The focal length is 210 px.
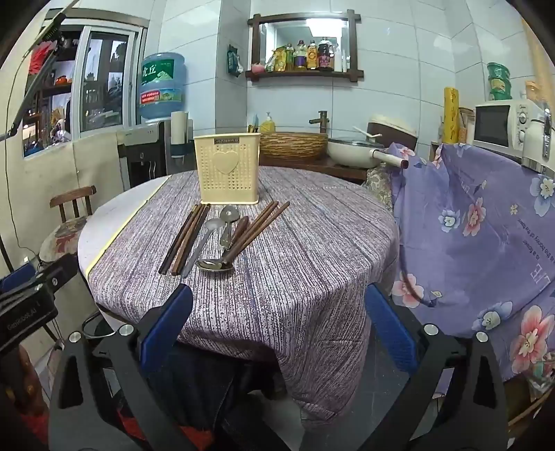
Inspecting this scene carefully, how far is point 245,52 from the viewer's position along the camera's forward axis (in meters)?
1.129

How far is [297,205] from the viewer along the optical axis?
475 millimetres

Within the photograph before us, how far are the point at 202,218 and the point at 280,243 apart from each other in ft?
0.565

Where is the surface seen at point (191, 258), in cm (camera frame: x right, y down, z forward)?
(-12.1, 4.8, 27.8)

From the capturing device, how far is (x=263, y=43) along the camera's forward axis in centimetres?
110.4

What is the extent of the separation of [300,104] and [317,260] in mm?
1276

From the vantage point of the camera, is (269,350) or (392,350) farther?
(269,350)

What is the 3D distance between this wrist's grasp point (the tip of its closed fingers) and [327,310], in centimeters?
13.6

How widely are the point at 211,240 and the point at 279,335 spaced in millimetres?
189

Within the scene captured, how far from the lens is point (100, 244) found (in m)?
0.291

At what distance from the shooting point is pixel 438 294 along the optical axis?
0.584 meters

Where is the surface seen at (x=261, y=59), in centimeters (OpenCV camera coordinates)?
(-12.0, -115.7, 116.8)

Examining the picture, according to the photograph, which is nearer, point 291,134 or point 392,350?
point 392,350

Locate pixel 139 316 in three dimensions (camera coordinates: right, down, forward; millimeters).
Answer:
(-155, 104, 185)

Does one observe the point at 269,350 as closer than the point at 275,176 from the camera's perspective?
Yes

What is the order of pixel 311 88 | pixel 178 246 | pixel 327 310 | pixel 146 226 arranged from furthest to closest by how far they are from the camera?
1. pixel 311 88
2. pixel 146 226
3. pixel 178 246
4. pixel 327 310

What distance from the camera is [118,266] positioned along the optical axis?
24.3cm

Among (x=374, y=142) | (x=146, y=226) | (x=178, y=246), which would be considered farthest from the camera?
(x=374, y=142)

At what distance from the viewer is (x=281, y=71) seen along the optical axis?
43.29 inches

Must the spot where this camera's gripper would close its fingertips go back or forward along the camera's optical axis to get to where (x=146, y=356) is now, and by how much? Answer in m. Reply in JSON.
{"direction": "back", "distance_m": 0.076}

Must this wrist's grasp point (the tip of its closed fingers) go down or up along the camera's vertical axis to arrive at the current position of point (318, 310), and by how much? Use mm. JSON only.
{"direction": "down", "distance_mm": 61}

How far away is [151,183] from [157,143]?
353 millimetres

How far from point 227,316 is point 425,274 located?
30.54 inches

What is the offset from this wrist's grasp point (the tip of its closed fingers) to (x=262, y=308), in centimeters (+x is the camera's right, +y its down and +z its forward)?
(-1.7, 4.9, 7.6)

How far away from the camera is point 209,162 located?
0.429 metres

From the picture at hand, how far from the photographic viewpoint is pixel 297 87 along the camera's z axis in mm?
1202

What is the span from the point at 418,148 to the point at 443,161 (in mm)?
295
